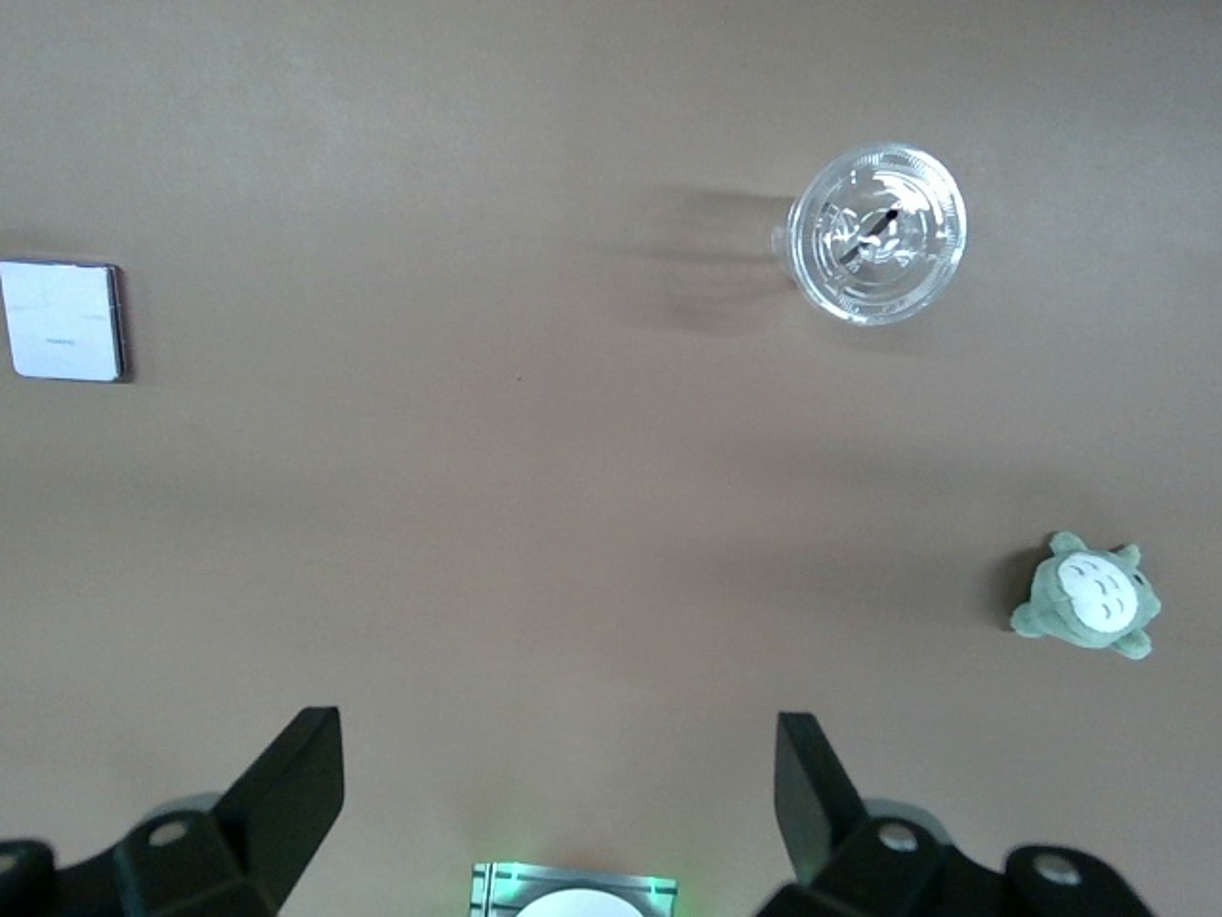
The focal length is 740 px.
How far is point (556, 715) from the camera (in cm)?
65.6
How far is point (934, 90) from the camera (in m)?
0.522
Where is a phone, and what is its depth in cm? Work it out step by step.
Pixel: (63, 319)
Edge pixels: (65, 262), (65, 379)
Span in the image = 379 - 262 = 117 px
Real span ≈ 8.6 cm
Distance = focal length · real span / span in the image = 740 · 8.6 / 117 = 54.4 cm
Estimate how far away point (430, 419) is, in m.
0.582
